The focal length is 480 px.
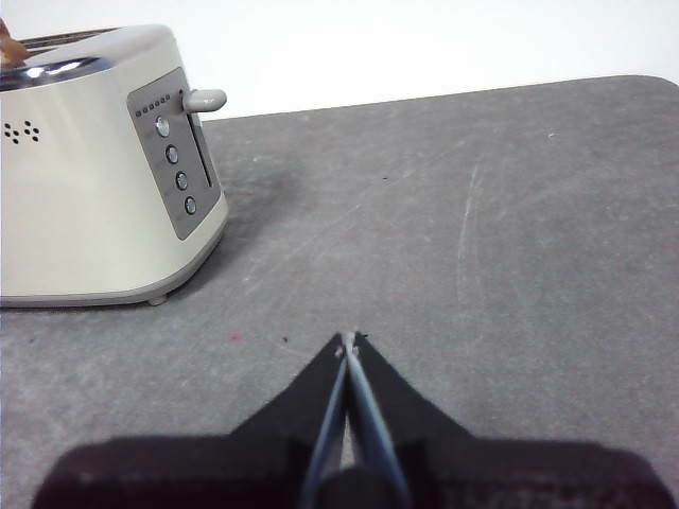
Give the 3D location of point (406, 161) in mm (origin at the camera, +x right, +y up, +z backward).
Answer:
(66, 103, -539)

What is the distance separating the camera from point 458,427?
8.3 centimetres

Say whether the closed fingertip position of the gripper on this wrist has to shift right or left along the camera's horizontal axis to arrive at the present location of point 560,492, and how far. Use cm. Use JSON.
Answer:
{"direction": "right", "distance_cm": 2.2}

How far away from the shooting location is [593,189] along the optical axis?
42.7cm

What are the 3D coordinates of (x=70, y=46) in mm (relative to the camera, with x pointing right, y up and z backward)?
(-178, 133, -308)

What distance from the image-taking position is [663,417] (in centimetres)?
23.4

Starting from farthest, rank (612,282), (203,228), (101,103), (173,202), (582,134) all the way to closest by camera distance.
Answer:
1. (582,134)
2. (203,228)
3. (173,202)
4. (612,282)
5. (101,103)

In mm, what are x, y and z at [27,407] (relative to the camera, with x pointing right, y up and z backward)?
(-200, -97, -298)

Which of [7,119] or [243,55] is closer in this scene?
[7,119]

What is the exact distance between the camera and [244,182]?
0.55 m

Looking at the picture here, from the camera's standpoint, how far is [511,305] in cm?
31.5

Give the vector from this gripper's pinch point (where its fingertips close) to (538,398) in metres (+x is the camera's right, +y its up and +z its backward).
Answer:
(0.099, -0.047, -0.129)

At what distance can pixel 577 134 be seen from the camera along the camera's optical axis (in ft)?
1.75

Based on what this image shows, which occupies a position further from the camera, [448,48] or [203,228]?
[448,48]

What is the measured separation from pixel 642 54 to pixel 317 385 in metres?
0.77

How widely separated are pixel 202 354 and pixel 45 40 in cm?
27.9

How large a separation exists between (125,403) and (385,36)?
1.986 ft

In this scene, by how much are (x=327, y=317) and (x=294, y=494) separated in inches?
10.58

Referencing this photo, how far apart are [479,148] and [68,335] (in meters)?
0.44

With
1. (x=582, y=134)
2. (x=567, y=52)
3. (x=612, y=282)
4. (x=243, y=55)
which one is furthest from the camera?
(x=243, y=55)

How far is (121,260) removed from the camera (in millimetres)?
339

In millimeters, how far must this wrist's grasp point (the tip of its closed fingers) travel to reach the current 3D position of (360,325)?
199

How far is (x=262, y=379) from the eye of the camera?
0.29 m

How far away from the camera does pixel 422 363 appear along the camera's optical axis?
0.932ft

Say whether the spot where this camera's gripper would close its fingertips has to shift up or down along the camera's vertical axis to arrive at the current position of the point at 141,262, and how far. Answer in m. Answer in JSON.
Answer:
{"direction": "up", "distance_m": 0.023}

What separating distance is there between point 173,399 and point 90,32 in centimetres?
28.4

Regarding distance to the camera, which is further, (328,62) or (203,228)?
(328,62)
